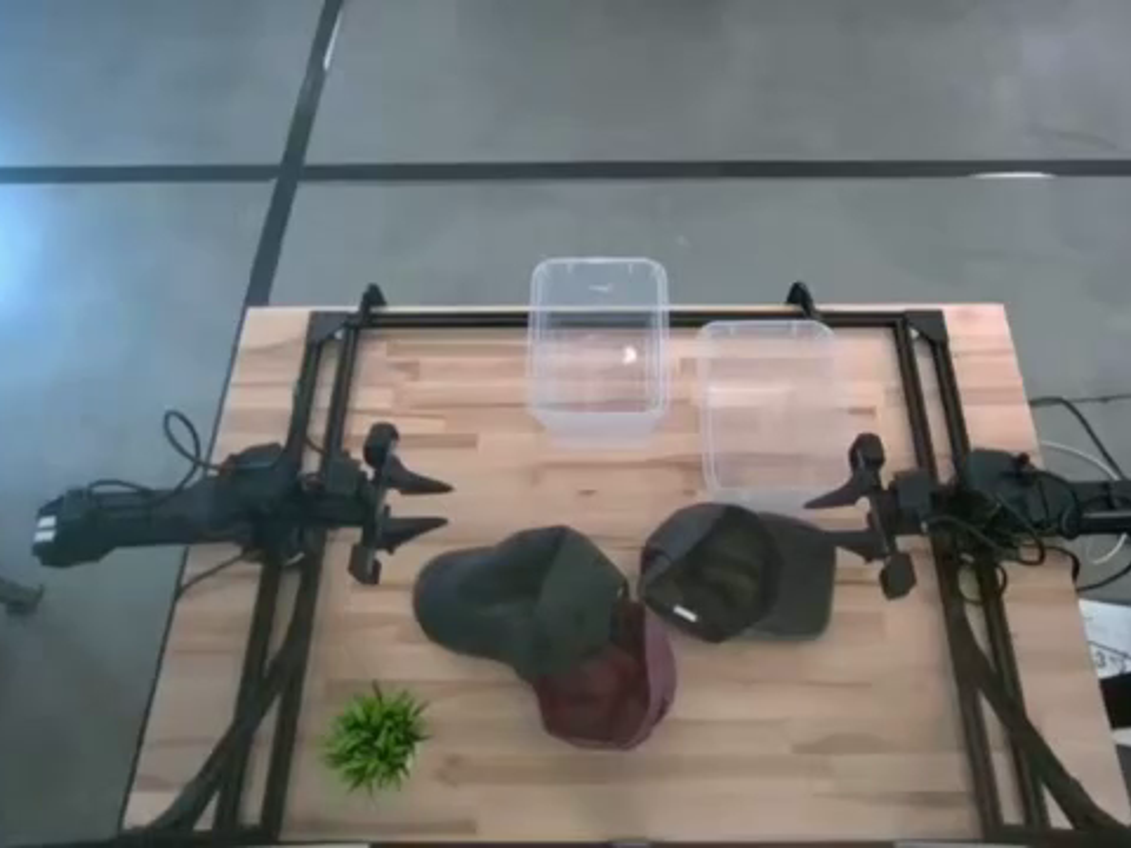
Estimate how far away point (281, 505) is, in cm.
82.2
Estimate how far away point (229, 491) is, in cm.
86.0
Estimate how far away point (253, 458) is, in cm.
79.5
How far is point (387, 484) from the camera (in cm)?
89.8
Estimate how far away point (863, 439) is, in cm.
88.8
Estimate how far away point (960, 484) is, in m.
0.821
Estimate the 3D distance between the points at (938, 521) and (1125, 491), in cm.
25.2
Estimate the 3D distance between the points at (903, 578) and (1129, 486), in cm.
30.0
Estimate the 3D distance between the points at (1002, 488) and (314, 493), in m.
0.749
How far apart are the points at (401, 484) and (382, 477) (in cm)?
2.3
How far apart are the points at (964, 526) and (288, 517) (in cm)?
77.6
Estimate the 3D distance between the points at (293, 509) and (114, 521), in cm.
20.6
